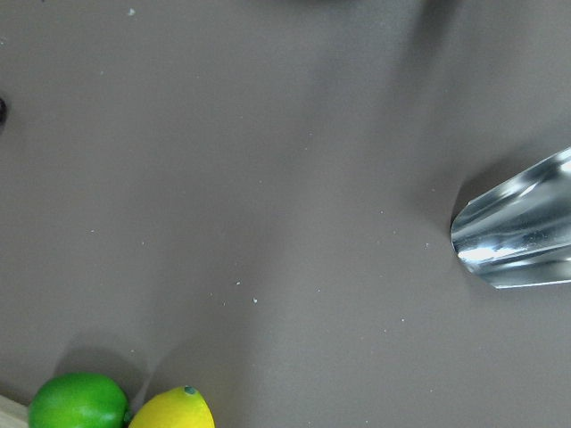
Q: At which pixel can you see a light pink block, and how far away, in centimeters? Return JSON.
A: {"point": null, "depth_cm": null}
Q: what is distance between the spot at 152,119 and the spot at 558,277
(in centimeters) Return JSON.
A: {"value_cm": 33.3}
Q: If I'm looking through this camera, how far away is the spot at 113,399 in centimeters? Return JSON.
A: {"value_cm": 30.6}
Q: At which pixel can you see a shiny metal scoop, and how far away, in centimeters? Return JSON.
A: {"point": [517, 233], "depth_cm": 31.1}
